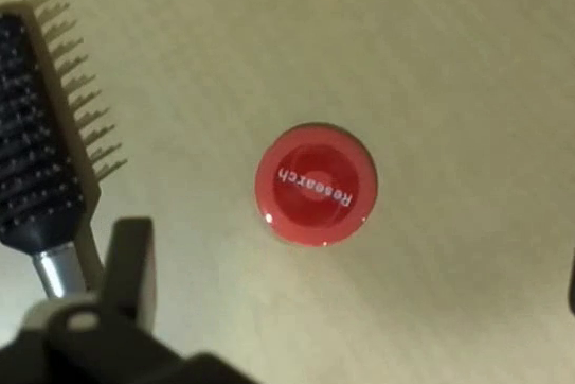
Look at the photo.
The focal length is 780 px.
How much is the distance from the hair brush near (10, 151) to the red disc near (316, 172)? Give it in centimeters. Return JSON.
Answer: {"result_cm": 14.1}
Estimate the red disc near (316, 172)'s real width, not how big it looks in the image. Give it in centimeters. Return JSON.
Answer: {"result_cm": 5.6}
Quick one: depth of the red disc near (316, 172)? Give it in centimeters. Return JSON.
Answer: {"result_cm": 35.7}
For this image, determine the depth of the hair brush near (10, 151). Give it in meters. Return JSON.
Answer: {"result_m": 0.355}
